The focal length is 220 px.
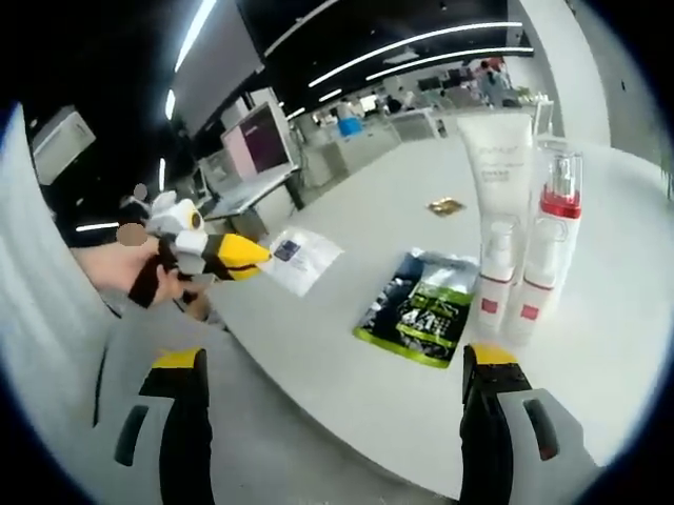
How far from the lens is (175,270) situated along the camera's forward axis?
20.6 cm

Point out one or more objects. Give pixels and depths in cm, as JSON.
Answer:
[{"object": "green packet", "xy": [418, 307], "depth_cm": 23.3}, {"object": "white packet", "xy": [301, 260], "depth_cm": 20.1}]

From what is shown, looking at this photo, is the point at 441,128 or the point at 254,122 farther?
the point at 441,128

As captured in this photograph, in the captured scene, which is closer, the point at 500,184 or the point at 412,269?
the point at 500,184

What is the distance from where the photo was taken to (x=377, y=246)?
1.225 feet

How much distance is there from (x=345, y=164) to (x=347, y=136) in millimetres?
404

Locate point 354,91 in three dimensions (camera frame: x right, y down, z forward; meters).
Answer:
(0.428, -3.375, 3.739)

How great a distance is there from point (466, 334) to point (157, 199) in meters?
0.400

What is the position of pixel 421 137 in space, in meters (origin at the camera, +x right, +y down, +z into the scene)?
(0.790, -1.042, 1.702)

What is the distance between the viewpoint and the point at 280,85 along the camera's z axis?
3454 millimetres

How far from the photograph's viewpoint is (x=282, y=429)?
0.171m

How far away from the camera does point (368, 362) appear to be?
0.677 feet

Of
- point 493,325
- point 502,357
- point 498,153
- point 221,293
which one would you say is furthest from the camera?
point 221,293

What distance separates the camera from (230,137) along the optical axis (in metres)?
0.725

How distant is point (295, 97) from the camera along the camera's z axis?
378.7 centimetres

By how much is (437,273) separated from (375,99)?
189.40 inches

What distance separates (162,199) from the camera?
228 mm

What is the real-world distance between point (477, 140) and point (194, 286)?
1.035 feet
